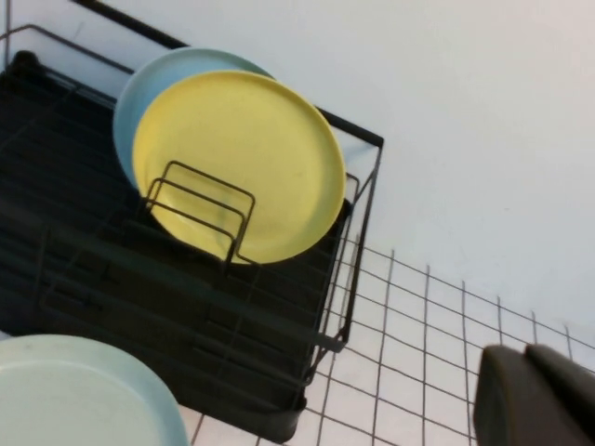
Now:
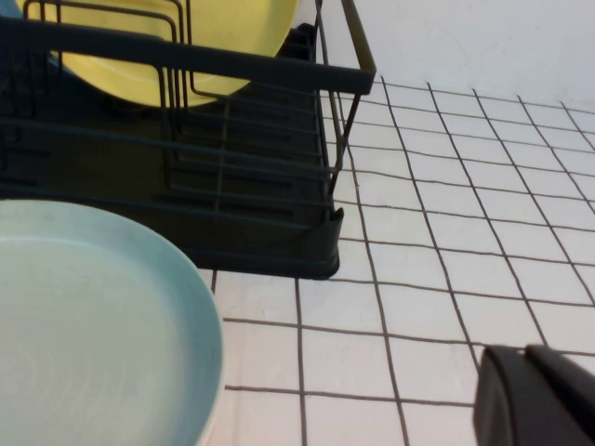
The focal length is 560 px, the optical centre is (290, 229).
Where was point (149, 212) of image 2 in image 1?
[172, 359]
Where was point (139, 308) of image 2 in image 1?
[143, 437]
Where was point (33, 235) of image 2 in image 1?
[90, 359]
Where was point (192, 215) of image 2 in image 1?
[201, 373]
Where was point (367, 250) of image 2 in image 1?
[320, 424]
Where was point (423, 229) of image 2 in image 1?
[370, 414]
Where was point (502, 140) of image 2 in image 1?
[466, 341]
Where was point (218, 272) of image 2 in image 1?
[205, 417]
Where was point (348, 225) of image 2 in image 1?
[313, 397]
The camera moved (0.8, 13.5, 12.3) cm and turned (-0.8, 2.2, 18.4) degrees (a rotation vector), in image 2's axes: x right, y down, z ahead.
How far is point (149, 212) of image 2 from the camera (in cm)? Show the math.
In image 1: (172, 359)
Lens distortion: small
Corrected for the turn = (172, 359) rotated by (0.8, -2.2, -18.4) degrees = (196, 386)
Disparity in y = 386 − 212 = 174 px
Pixels from centre = 386 − 229 = 157 px
Depth = (focal length × move down − pixels from centre × move ahead) ÷ disparity = (560 × 13.5 − 157 × 12.3) ÷ 174 = (7560 − 1931.1) ÷ 174 = 5628.9 ÷ 174 = 32.4 cm
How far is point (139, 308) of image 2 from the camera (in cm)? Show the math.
In image 1: (143, 437)
Lens distortion: small
Corrected for the turn = (143, 437) rotated by (0.8, -2.2, -18.4) degrees = (194, 469)
Disparity in y = 469 − 308 = 161 px
Pixels from centre = 469 − 229 = 240 px
Depth = (focal length × move down − pixels from centre × move ahead) ÷ disparity = (560 × 13.5 − 240 × 12.3) ÷ 161 = (7560 − 2952) ÷ 161 = 4608 ÷ 161 = 28.6 cm
